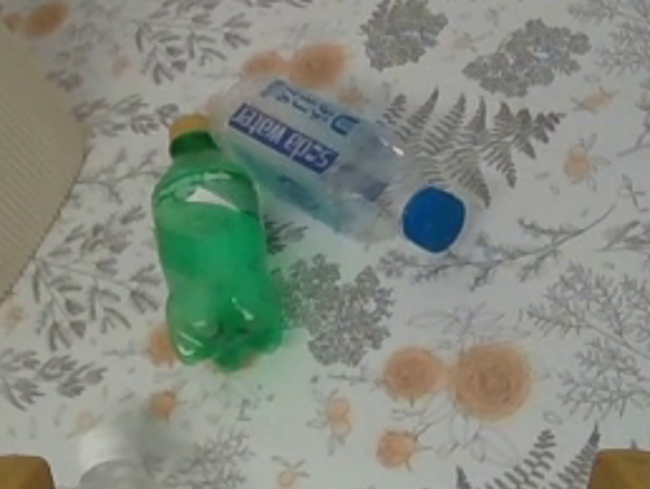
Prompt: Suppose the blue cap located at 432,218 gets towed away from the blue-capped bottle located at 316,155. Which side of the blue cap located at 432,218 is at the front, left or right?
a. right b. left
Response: a. right

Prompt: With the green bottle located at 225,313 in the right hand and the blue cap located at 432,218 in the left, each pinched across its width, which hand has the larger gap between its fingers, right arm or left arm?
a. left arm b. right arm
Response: b. right arm

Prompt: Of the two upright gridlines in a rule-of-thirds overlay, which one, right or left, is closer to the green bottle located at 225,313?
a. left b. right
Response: a. left

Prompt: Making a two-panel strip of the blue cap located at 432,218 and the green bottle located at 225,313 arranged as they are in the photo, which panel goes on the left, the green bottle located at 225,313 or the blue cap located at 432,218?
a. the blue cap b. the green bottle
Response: b. the green bottle

